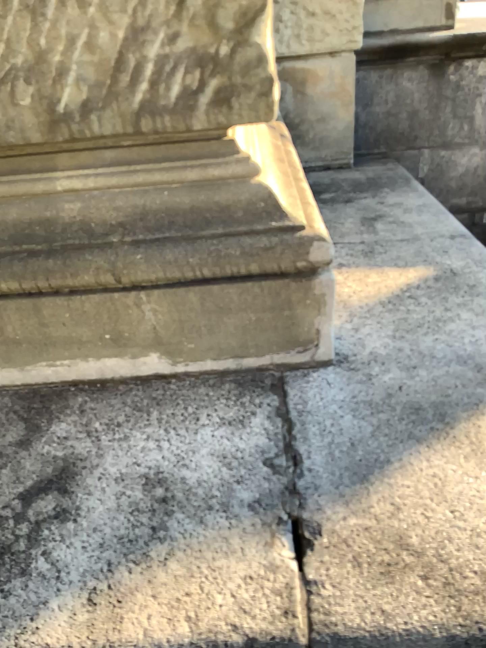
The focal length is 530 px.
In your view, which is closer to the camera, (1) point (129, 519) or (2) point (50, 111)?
(1) point (129, 519)

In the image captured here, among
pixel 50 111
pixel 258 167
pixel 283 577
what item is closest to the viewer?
pixel 283 577

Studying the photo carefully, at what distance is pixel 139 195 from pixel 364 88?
7.20 feet

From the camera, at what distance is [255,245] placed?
1160 mm

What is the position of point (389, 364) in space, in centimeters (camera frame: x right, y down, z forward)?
(36, 11, 129)

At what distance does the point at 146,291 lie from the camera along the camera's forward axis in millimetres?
1209

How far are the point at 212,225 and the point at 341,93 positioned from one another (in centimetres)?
189

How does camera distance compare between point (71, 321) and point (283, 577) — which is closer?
point (283, 577)

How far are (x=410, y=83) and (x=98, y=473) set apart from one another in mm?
2764

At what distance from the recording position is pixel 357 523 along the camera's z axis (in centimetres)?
91

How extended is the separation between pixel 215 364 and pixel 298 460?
0.35 metres

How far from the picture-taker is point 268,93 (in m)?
1.12

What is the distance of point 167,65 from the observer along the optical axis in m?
1.07

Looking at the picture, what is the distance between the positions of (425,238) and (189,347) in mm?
1111

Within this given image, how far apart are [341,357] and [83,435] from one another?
0.63 metres

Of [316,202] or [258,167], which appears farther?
[316,202]

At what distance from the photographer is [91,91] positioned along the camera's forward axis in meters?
1.09

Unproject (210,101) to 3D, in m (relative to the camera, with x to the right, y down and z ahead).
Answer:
(-0.07, -0.44, 1.10)

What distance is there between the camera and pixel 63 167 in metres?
1.25

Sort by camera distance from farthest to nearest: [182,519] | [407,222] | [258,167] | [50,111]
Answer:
[407,222]
[258,167]
[50,111]
[182,519]

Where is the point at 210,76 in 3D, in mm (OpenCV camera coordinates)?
(-64, -486, 1078)

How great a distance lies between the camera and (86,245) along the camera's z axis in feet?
3.91

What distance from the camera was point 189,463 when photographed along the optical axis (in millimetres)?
1073
